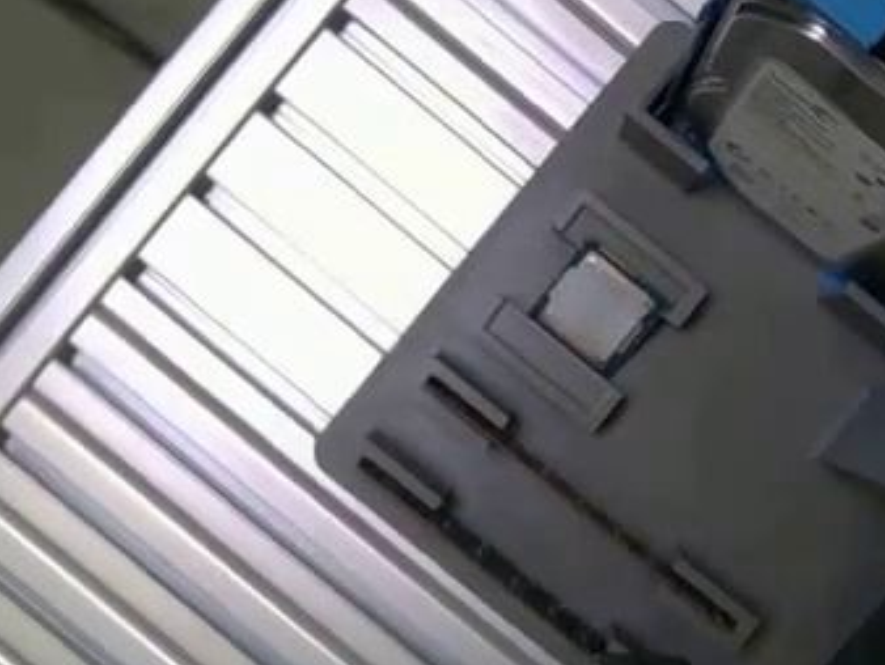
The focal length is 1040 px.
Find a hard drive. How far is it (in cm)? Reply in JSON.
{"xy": [844, 161], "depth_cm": 27.4}
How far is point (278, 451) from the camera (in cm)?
37.8
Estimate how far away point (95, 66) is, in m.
1.109
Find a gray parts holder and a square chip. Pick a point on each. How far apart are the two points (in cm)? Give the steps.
Gray parts holder: at (778, 475), depth ≈ 37.0 cm
Square chip: at (590, 310), depth ≈ 36.1 cm
Difference in the image plane ≈ 8.9 cm
Depth difference = 37.0 - 36.1 = 0.9 cm
Total distance = √(difference in the image plane² + depth difference²) = √(8.9² + 0.9²) = 8.9 cm
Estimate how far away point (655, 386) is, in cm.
37.0
